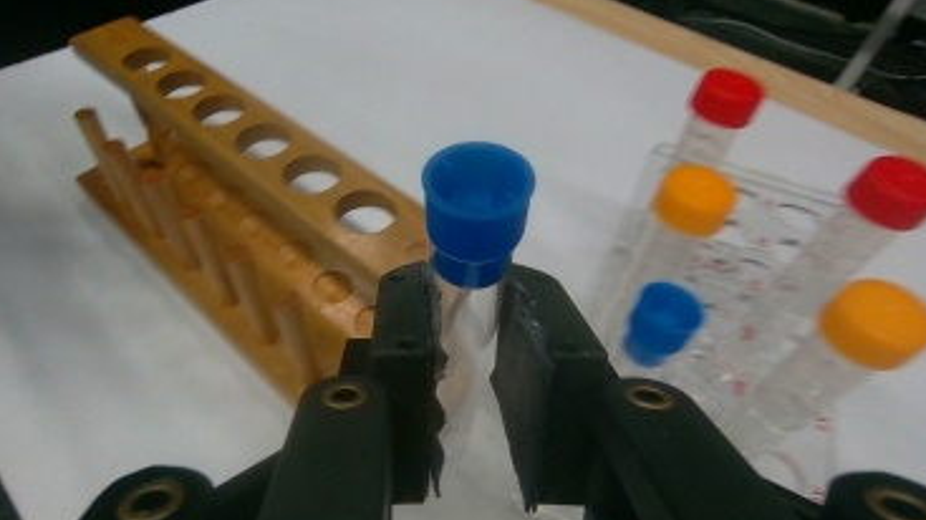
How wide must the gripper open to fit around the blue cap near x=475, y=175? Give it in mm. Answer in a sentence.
The span of the blue cap near x=475, y=175 from edge to edge is 12 millimetres.
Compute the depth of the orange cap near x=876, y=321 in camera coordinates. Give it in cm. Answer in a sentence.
Looking through the camera, the orange cap near x=876, y=321 is about 12.9 centimetres away.
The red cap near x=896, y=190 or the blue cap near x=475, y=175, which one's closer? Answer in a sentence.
Between the blue cap near x=475, y=175 and the red cap near x=896, y=190, the one that comes first in depth is the blue cap.
